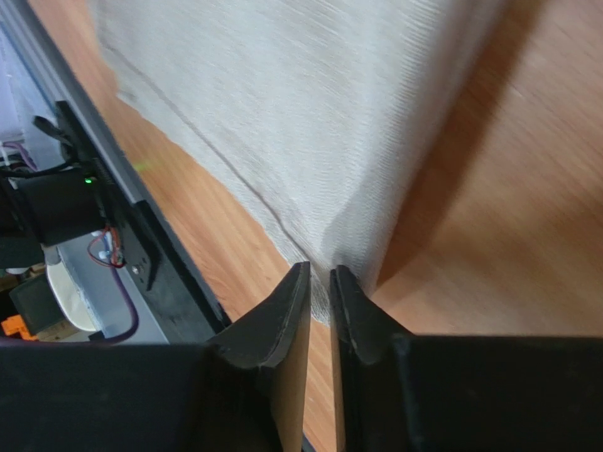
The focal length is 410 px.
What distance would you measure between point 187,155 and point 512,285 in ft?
0.646

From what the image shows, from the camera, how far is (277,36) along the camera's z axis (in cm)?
14.8

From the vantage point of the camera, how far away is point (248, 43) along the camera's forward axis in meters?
0.162

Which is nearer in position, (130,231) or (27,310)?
(130,231)

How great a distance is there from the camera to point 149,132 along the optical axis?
282mm

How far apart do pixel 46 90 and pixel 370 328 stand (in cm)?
49.9

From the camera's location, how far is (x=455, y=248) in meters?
0.127

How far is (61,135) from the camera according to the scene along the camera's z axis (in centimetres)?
40.6

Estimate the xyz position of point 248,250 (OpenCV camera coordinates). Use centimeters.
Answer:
(-3.0, 1.4, 23.4)

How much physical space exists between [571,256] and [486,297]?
1.20 inches

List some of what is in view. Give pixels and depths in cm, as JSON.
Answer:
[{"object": "napkin", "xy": [301, 94], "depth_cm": 14.9}]

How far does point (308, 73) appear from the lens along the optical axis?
0.143 m

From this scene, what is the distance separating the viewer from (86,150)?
383 millimetres

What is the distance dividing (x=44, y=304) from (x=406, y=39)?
3717 mm

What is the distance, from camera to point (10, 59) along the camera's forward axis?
52.0 cm

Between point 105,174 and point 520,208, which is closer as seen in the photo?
point 520,208

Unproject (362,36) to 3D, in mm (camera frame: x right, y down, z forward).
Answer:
(18, -57, 121)

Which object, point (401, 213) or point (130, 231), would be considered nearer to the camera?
point (401, 213)
